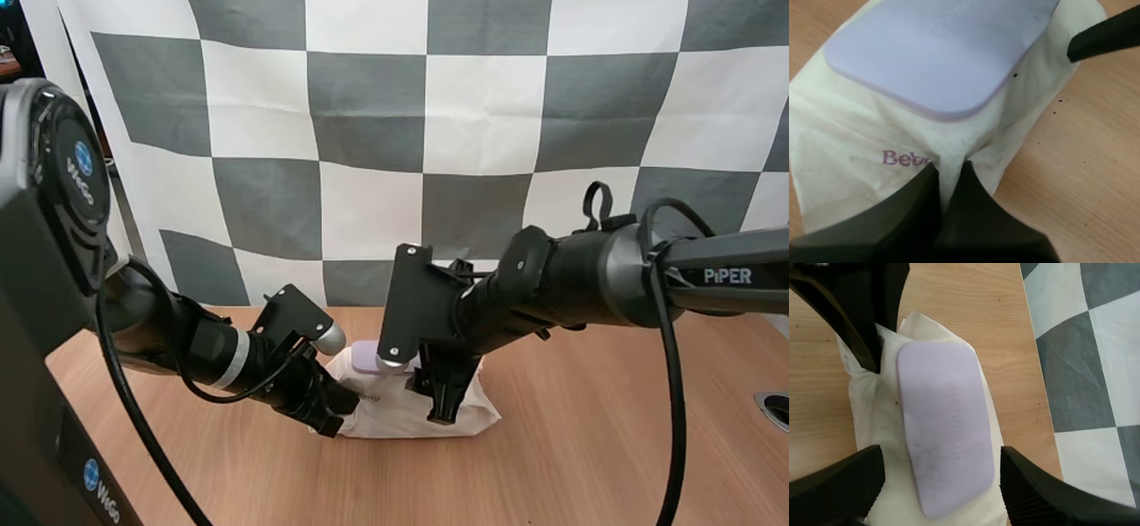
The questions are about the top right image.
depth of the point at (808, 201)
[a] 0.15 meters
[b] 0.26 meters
[a]
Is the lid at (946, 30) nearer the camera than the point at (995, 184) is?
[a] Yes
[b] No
[a]
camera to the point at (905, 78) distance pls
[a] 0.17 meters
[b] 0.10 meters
[b]
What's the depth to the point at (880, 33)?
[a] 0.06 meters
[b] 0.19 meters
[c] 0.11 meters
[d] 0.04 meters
[c]
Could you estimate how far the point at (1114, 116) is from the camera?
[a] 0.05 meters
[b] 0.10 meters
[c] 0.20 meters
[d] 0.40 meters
[c]
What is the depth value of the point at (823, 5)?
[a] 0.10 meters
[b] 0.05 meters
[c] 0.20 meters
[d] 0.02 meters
[c]
